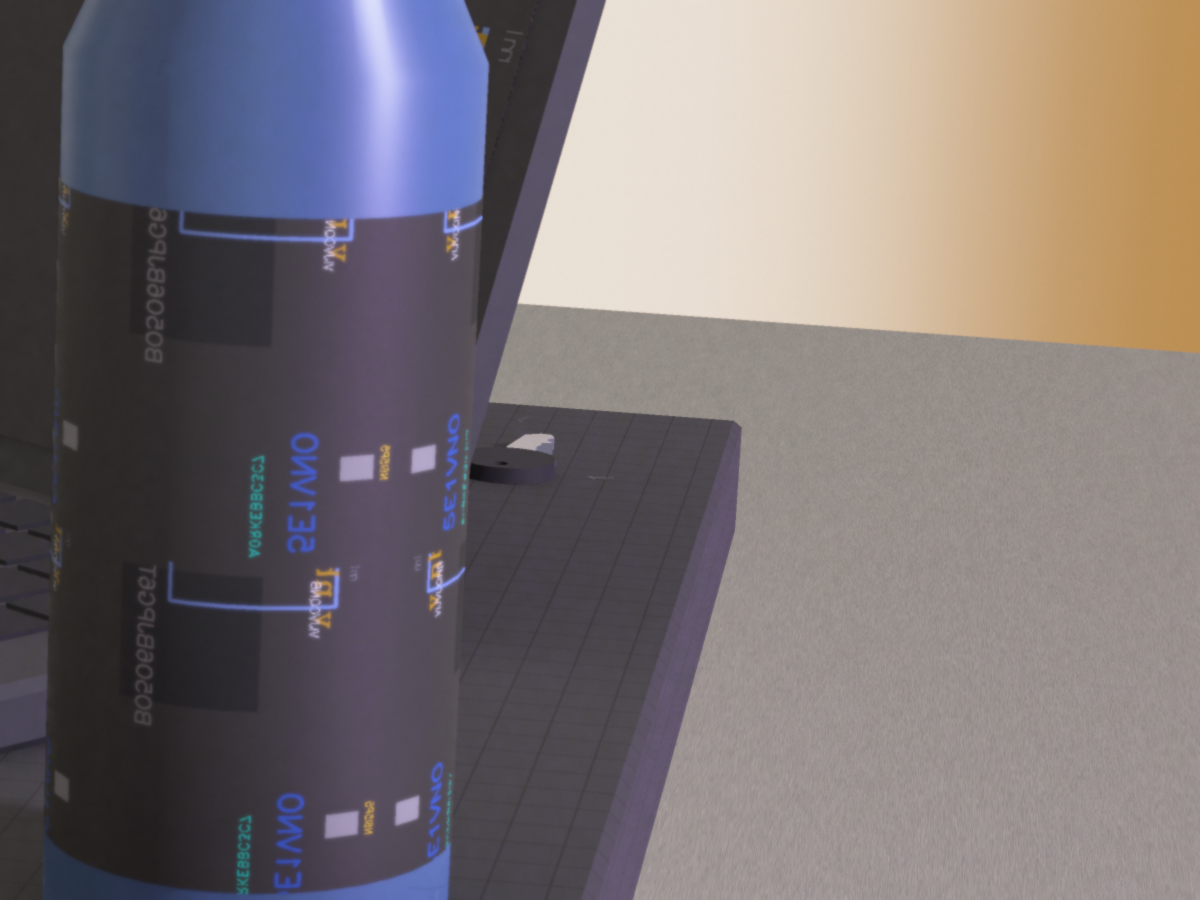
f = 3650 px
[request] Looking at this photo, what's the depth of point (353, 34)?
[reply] 47.8 cm or so.
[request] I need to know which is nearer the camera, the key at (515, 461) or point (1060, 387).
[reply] The key at (515, 461) is the nearer one.
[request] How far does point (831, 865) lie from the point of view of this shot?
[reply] About 271.8 cm.
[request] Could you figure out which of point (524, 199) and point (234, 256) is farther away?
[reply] Point (524, 199) lies farther out.
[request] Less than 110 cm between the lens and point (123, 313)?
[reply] Yes.
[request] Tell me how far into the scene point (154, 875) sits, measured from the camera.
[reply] The camera is 49.9 cm from point (154, 875).
